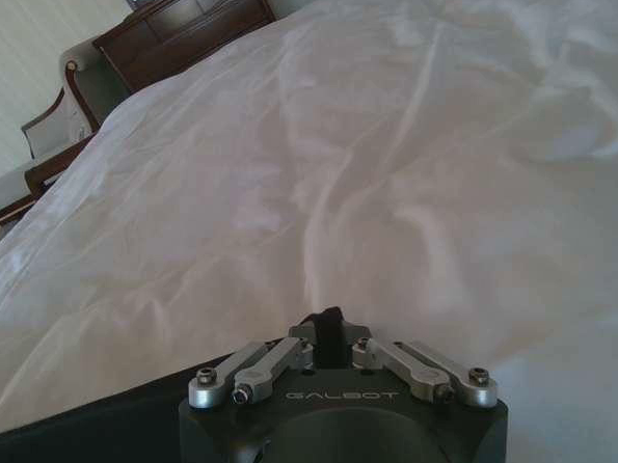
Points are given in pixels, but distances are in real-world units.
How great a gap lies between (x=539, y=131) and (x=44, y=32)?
12.263 feet

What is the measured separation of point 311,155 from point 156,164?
330 millimetres

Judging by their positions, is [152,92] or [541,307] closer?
[541,307]

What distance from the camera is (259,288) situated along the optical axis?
31.9cm

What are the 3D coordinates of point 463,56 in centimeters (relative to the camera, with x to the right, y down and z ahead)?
(17.4, -19.7, 46.0)

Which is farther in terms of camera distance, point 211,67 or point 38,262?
point 211,67

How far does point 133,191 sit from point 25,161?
3.731 m

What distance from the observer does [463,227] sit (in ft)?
0.823

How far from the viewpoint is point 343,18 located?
810mm

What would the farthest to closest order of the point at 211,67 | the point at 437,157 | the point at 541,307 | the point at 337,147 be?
the point at 211,67
the point at 337,147
the point at 437,157
the point at 541,307

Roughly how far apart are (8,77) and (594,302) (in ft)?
13.405

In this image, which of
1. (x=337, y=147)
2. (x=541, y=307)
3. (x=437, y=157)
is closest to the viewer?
(x=541, y=307)

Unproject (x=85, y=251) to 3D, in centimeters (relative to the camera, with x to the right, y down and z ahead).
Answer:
(-28.3, 2.6, 51.2)

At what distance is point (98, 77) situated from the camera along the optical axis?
110.08 inches

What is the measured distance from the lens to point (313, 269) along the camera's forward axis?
0.303 meters

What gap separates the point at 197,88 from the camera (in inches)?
38.33

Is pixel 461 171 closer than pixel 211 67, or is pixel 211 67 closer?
pixel 461 171

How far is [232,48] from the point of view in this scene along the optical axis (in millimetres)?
1222

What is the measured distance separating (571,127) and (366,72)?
0.333 metres

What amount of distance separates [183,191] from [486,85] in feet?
1.217

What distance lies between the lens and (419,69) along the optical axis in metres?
0.490

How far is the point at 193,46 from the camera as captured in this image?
2711 mm

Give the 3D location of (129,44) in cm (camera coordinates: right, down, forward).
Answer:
(-117.9, -123.0, 267.9)
